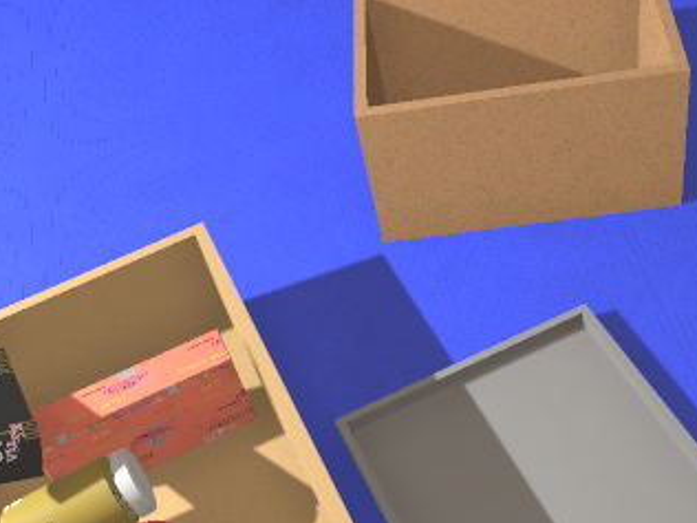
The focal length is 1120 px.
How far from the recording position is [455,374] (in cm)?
101.0

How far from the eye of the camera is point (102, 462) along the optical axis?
899 mm

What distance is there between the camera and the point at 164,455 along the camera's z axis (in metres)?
1.013

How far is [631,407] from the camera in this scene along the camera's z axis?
0.969m

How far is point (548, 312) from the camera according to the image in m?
1.059

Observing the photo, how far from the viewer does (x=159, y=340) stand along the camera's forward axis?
1.114 meters

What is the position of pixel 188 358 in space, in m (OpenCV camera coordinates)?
(-0.140, 0.085, 0.974)

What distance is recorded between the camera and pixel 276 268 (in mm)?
1161

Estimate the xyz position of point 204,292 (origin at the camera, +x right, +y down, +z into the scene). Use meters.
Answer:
(-0.141, 0.030, 1.095)

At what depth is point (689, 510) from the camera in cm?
89.5

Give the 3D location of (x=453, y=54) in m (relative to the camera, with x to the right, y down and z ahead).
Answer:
(0.113, -0.223, 1.214)

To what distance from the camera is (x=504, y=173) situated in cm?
108.6
